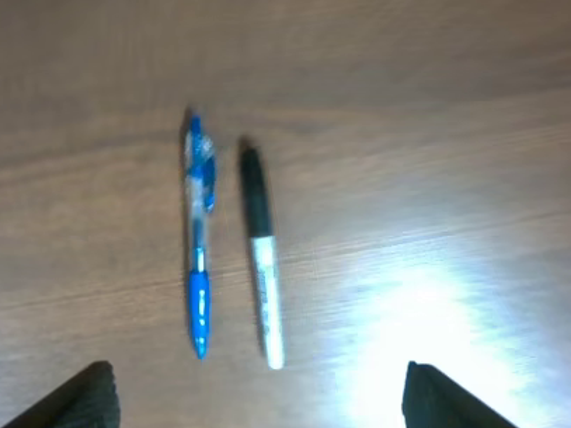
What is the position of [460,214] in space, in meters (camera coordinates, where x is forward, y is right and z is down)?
(0.286, 0.108, 0.000)

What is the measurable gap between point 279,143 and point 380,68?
0.235ft

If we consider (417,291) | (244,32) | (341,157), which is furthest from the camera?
(417,291)

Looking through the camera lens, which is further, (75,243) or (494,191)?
(494,191)

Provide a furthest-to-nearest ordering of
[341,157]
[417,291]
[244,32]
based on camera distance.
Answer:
[417,291] > [341,157] > [244,32]

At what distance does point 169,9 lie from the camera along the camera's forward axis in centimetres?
24.0

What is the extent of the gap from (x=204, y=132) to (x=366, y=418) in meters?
0.216

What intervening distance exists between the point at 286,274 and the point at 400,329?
84 mm

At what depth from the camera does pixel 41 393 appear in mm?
273

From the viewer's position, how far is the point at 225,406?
29.1 cm

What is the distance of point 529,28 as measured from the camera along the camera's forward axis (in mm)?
269

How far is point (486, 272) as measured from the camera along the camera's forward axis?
297 mm

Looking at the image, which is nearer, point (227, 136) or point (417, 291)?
point (227, 136)

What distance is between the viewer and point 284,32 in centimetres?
25.1

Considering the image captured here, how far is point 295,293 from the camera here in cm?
28.2

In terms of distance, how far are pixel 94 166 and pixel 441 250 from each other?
214mm

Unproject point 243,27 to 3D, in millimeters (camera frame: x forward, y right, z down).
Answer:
(247, -23, -102)

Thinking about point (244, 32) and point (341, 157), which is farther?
point (341, 157)

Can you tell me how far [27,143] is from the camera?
0.244 meters

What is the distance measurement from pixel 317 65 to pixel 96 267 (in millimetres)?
173

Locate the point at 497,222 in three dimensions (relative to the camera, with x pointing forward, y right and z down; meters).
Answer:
(0.291, 0.132, 0.005)

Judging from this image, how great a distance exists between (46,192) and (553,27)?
30.6 centimetres

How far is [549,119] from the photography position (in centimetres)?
28.1
